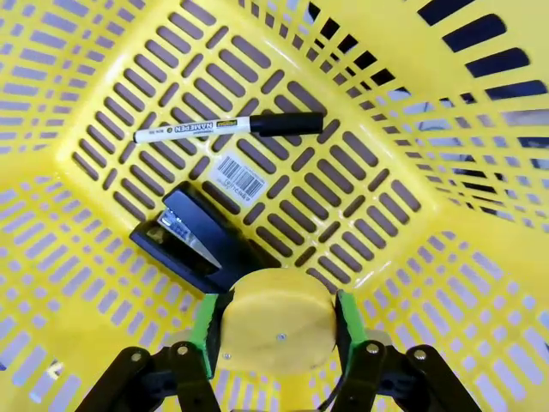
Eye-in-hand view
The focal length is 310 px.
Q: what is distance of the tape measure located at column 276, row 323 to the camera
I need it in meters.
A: 0.125 metres
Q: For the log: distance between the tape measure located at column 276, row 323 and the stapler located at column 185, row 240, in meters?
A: 0.117 metres
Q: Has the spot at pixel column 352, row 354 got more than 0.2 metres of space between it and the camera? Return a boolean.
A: false
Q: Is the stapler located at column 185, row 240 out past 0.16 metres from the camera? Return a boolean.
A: true
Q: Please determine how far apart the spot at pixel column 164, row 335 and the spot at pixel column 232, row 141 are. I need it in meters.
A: 0.145 metres
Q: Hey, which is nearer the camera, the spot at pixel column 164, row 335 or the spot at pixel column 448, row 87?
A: the spot at pixel column 448, row 87
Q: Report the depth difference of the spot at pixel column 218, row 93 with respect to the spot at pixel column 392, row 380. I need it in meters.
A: 0.124 metres
